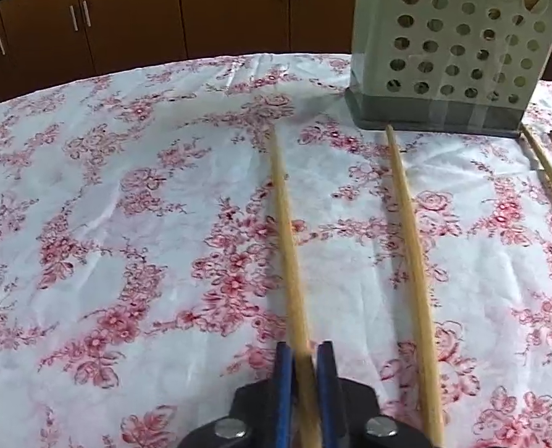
Operator: Find the depth of the floral tablecloth @ 58,229. (in cm) Round it.
Robot: 18 centimetres
Operator: Can you tell how far the pale green perforated utensil holder @ 460,39 is from the camera? (in cm) Round it.
Robot: 18 centimetres
Operator: Need depth of point 444,307 from the camera. (in cm) Round it.
Robot: 14 centimetres
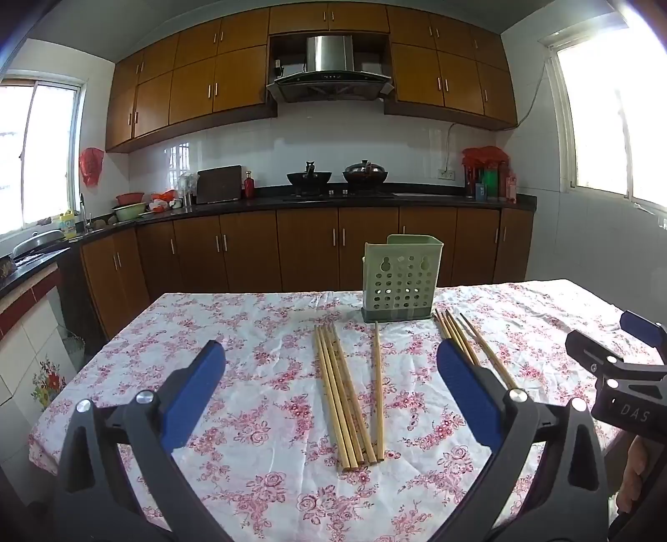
Operator: Find the depth of the green perforated utensil holder @ 400,280. (in cm) Round it.
Robot: 42 centimetres
Operator: Can you tell how far the floral cloth @ 250,375 is from the camera? (in cm) Round it.
Robot: 31 centimetres
Operator: Need depth of point 265,113 from the camera. (in cm) Round it.
Robot: 165 centimetres
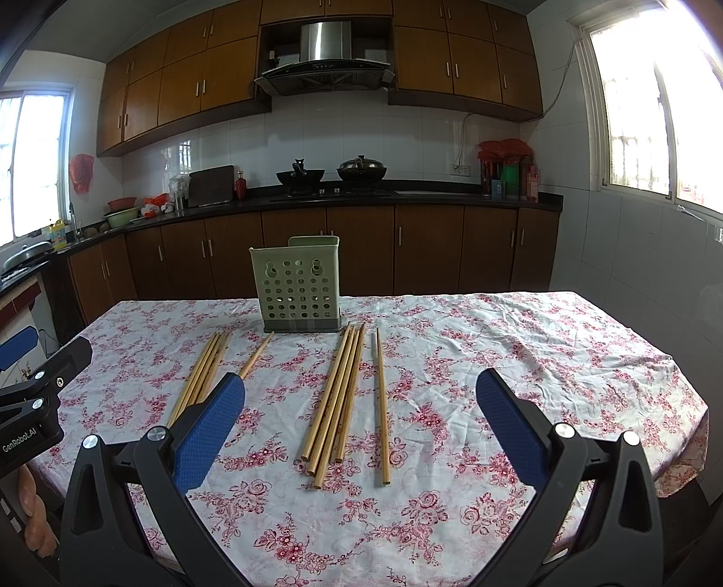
Operator: Find the depth of the table @ 520,343. (in cm) Round it.
Robot: 37 centimetres
Operator: Can you tell how far point 577,278 is from the camera? (in cm) Round it.
Robot: 137 centimetres
Operator: Need depth of point 247,329 from the camera. (in cm) Round it.
Robot: 45 centimetres
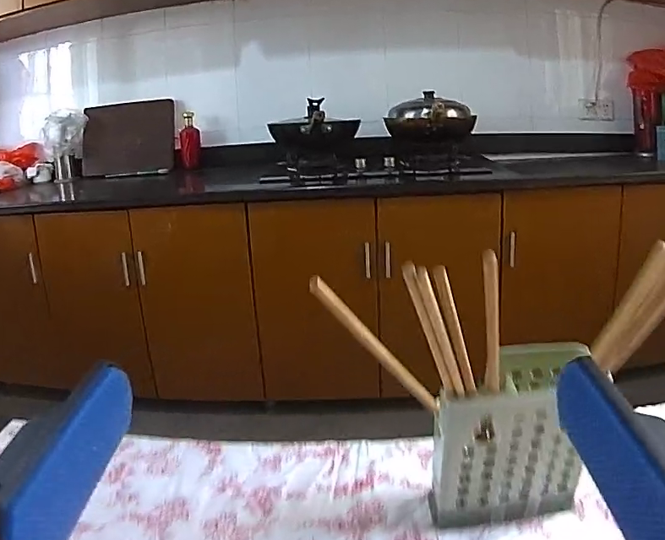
Operator: Find the depth of the holder @ 506,436. (in cm) Round it.
Robot: 36 centimetres
Operator: Can you tell how far point 218,65 is from the camera? (in cm) Round it.
Robot: 191 centimetres
Operator: Need depth of point 349,92 from the camera. (in cm) Round it.
Robot: 192 centimetres
